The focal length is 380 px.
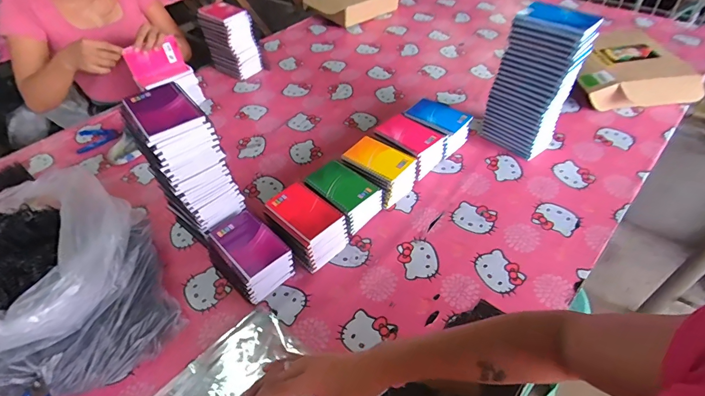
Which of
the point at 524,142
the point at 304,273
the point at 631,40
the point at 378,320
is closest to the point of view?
the point at 378,320

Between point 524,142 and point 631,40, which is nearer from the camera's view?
point 524,142

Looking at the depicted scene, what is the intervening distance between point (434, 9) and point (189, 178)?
4.560 ft

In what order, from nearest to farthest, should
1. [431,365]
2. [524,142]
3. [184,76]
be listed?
[431,365] < [524,142] < [184,76]

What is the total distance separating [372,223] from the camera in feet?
2.54

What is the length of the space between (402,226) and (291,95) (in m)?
0.61

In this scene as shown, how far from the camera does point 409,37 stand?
55.29 inches

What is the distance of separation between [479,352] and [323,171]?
0.47 metres

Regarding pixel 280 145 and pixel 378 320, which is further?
pixel 280 145

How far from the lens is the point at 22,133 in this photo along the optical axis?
2.00 m

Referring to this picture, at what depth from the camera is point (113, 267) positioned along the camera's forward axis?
57.9cm

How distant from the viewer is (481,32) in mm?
1462

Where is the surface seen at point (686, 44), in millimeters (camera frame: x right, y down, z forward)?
(1216, -559, 1385)

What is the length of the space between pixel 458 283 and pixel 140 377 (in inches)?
21.25

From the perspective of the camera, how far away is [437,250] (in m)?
0.73

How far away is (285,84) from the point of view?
1200 mm

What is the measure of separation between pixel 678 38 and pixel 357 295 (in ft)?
5.17

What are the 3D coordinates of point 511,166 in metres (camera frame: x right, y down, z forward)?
(0.371, -0.073, 0.888)

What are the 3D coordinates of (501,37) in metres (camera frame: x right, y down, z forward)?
(0.565, -0.608, 1.445)

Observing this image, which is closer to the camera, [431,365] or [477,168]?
[431,365]

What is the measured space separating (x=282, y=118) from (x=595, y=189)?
0.80 metres

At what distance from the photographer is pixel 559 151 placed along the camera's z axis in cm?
93.2

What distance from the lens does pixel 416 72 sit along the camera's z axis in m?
1.23
